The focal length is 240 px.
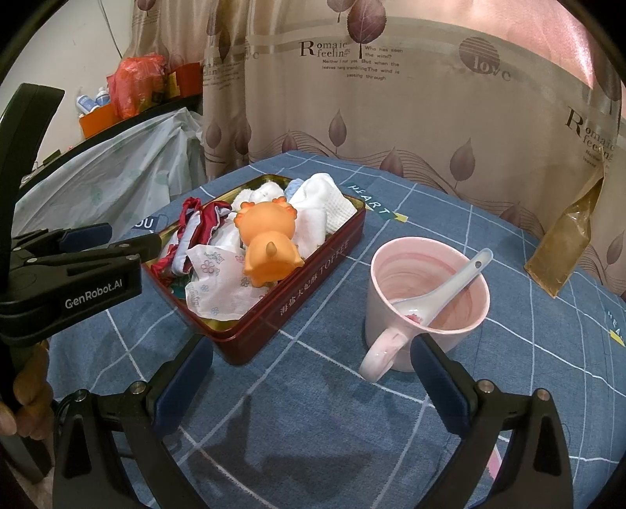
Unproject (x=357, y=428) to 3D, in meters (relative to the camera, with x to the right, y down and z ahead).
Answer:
(0.033, 0.119, 0.145)

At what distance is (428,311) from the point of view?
18.3 cm

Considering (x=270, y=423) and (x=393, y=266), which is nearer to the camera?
(x=270, y=423)

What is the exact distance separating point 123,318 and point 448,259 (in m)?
0.340

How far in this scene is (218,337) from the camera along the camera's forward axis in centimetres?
15.5

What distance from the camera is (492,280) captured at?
25.5 cm

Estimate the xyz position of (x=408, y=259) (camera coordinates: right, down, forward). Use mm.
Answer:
(82, -6, 195)

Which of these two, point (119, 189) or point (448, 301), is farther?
point (119, 189)

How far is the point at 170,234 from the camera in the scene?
254 mm

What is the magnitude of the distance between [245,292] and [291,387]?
9.1 centimetres

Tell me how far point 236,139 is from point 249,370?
71.0 cm

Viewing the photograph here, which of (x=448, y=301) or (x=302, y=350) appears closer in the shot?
(x=448, y=301)

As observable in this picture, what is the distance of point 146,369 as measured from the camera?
170mm

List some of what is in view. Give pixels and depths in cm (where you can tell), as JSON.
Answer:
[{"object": "brown packet", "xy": [563, 243]}, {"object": "white spoon", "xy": [450, 286], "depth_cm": 17.2}, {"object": "pink mug", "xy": [386, 320], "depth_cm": 14.4}, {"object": "dark red tin", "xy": [313, 270], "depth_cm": 22.2}, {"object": "floral tissue pack", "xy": [219, 286], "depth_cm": 19.2}]

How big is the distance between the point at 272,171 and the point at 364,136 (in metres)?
0.212

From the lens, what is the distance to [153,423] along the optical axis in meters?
0.049

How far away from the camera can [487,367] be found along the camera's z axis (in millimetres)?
170

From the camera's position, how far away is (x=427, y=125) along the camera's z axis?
1.214 ft
